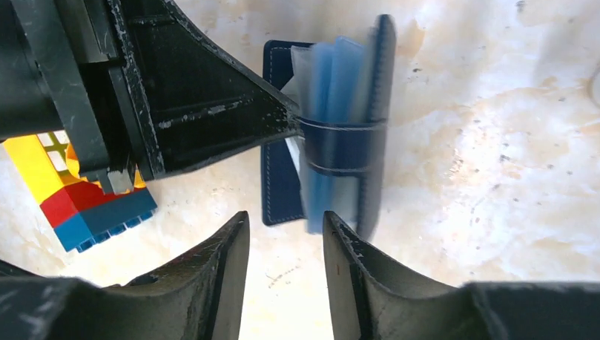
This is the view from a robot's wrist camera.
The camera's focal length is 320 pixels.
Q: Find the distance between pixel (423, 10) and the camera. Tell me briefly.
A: 18.7 centimetres from the camera.
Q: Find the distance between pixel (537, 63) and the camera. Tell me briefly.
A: 17.7 centimetres from the camera.
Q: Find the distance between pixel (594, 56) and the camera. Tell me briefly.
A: 17.0 centimetres from the camera.
